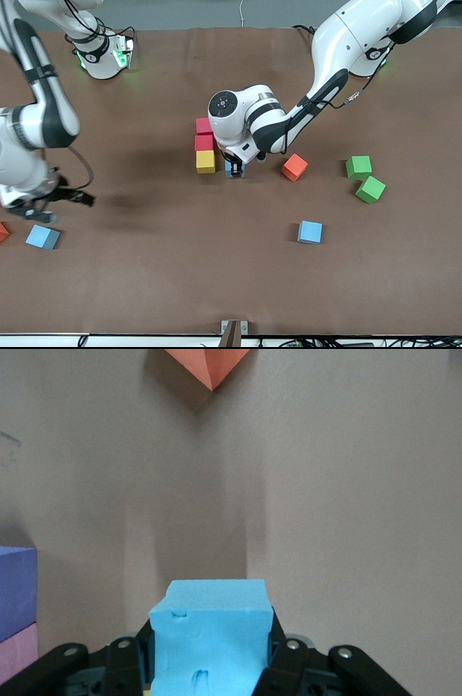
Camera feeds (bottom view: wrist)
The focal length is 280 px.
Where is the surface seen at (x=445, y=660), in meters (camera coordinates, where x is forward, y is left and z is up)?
(0.230, -0.175, -0.111)

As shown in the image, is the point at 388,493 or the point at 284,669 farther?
the point at 388,493

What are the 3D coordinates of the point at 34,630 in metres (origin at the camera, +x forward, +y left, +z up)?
(0.220, 0.158, -0.083)

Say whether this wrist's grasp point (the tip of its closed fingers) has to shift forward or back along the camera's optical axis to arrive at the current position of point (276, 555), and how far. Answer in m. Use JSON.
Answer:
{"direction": "forward", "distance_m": 0.058}

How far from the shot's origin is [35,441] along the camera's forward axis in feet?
0.701

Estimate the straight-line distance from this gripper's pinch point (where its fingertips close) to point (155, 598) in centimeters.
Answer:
7.8

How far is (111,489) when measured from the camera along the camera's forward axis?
0.712ft

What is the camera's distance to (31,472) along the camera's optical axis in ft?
0.705

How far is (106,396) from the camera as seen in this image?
21.3cm

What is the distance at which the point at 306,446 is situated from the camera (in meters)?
0.218

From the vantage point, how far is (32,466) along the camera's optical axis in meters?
0.215

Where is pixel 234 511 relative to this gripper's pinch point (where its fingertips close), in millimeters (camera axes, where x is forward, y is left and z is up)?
(56, -12, 73)

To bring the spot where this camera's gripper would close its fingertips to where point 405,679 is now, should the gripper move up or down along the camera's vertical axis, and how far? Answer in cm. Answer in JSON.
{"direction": "down", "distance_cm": 6.5}

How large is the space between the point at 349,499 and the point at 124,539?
7.11 inches

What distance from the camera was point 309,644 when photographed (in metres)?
0.122

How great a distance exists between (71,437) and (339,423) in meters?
0.209

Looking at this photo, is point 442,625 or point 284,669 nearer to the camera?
point 284,669

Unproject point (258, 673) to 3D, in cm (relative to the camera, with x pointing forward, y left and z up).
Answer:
(13.1, -1.2, -7.0)

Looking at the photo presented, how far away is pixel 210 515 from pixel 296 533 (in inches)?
2.75

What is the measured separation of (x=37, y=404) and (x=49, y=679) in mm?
207

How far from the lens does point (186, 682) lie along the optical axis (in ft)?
0.424

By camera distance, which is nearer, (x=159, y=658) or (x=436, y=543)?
(x=159, y=658)

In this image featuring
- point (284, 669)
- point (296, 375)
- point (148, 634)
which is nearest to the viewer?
point (284, 669)

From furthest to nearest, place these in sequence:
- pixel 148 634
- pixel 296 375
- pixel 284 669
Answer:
pixel 296 375
pixel 148 634
pixel 284 669

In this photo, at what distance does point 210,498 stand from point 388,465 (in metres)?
0.143

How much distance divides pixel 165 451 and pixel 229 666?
0.521 ft

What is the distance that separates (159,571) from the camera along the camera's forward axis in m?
0.221
